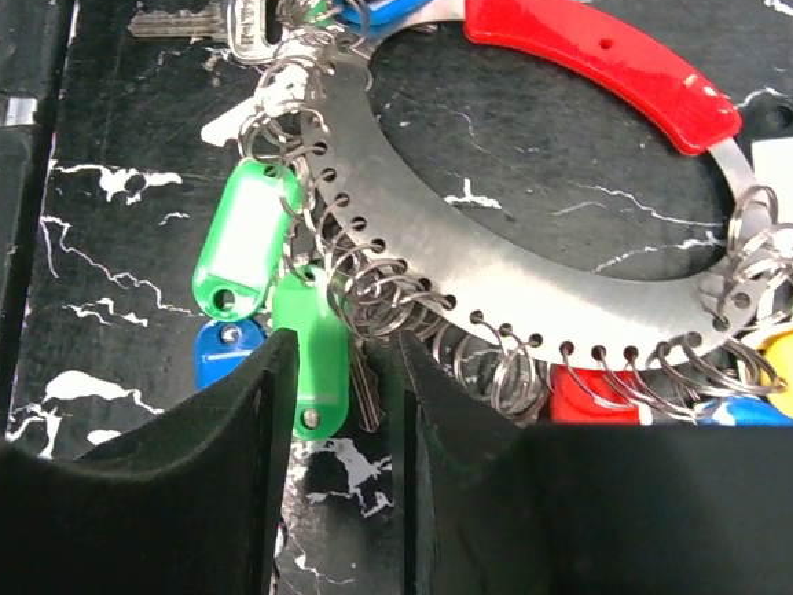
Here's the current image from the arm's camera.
### If the red tag at 573,406 and the green tag at 234,275 were packed in a box in reverse order from how the photo shows them, which side would the green tag at 234,275 be on, right or left?
right

### If the red tag at 573,406 were moved halfway toward the blue tag at 226,344, would it then be right of the blue tag at 226,344 in the camera's view?
yes

### If the photo were a map with north at the top, would the green tag at 234,275 be north of the red tag at 573,406?
yes

### If the camera were level and pointing due south, would the green tag at 234,275 be toward the west or east?
east

